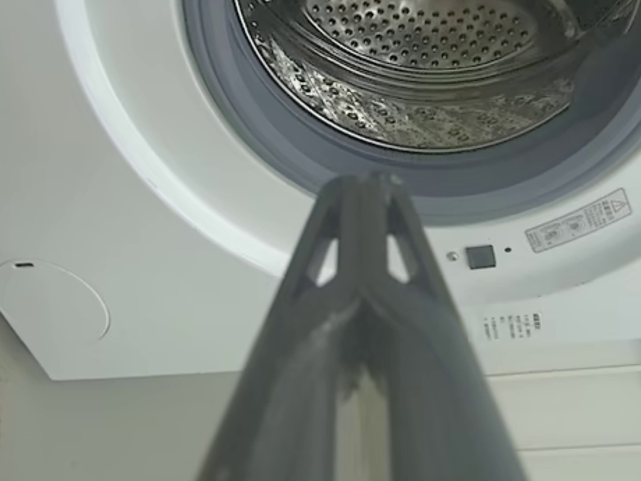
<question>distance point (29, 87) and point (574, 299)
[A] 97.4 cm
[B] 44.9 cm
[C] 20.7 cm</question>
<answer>B</answer>
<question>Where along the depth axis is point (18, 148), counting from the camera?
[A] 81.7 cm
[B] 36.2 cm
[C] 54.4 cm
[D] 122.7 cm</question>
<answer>C</answer>
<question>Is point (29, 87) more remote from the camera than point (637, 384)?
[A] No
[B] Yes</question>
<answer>A</answer>
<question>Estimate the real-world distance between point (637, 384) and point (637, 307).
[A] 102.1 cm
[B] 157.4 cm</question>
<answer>B</answer>
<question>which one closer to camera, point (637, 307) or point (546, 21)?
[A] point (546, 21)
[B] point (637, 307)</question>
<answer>B</answer>
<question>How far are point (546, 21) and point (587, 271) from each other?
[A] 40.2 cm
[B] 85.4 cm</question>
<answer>A</answer>
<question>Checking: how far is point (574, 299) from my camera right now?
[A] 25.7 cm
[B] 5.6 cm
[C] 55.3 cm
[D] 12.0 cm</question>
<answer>C</answer>
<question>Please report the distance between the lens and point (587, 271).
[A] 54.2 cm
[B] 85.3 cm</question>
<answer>A</answer>
